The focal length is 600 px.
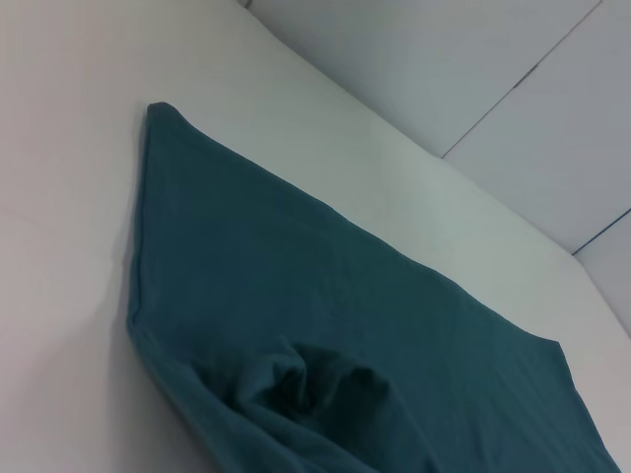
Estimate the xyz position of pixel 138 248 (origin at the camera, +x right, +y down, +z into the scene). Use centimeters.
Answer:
(-9.7, 0.5, 34.3)

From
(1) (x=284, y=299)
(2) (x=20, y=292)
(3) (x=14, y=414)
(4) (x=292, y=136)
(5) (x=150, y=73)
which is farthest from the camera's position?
(4) (x=292, y=136)

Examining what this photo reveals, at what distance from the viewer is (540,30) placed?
2.787 ft

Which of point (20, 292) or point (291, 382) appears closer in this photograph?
point (20, 292)

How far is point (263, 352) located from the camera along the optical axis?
0.35 meters

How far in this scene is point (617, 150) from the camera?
100.0 cm

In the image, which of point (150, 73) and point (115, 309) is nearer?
point (115, 309)

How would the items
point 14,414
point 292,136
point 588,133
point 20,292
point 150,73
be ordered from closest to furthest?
point 14,414 < point 20,292 < point 150,73 < point 292,136 < point 588,133

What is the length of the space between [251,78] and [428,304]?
0.31 metres

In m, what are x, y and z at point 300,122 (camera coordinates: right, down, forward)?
(-0.009, -0.130, 0.658)

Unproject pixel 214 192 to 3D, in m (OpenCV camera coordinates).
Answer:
(-0.068, -0.035, 0.436)

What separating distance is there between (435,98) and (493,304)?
0.36 metres

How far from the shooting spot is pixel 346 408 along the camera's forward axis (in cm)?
37.0

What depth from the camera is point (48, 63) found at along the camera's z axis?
0.41 metres

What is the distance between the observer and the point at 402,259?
579 millimetres

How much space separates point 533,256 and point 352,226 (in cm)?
48.9

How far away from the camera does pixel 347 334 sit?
42.8 cm

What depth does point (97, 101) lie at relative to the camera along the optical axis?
1.386 feet

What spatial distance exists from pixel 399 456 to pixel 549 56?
2.320ft

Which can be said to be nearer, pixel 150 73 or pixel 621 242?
pixel 150 73

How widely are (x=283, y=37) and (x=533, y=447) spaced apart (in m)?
0.59

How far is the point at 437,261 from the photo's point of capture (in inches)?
25.61

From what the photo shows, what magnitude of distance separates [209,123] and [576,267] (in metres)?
0.82
